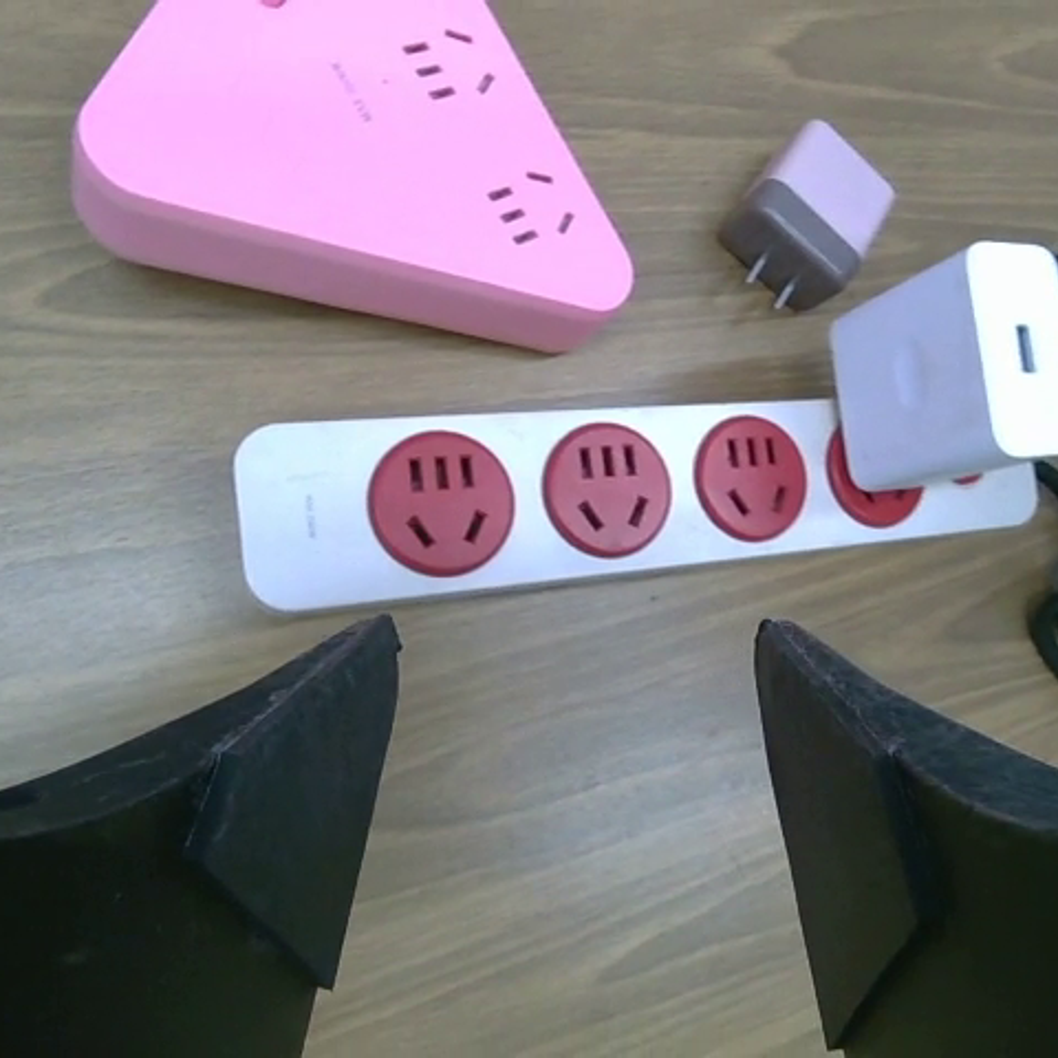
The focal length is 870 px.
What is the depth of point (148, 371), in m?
0.221
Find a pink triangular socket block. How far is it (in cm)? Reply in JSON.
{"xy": [340, 155], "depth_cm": 20.3}
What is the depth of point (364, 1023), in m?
0.227
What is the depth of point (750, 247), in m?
0.279
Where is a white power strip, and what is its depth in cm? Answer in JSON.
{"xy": [307, 525], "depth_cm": 20.3}
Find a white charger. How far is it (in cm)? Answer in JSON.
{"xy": [962, 364], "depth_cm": 21.3}
